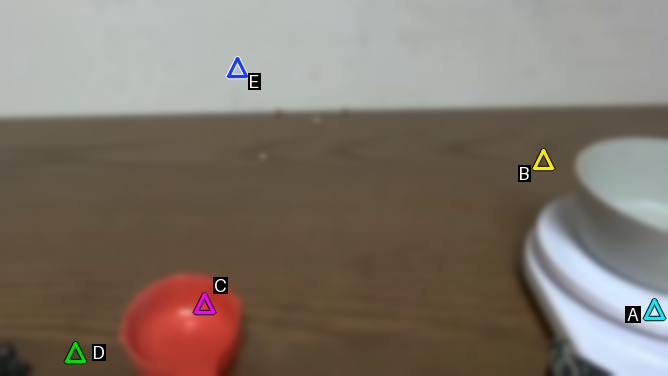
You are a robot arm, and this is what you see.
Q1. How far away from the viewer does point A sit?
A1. 11.7 in

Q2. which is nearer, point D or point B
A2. point D

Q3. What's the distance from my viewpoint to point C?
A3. 12.0 in

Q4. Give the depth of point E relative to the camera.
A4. 23.0 in

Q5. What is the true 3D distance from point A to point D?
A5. 12.8 in

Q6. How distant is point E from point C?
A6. 13.5 in

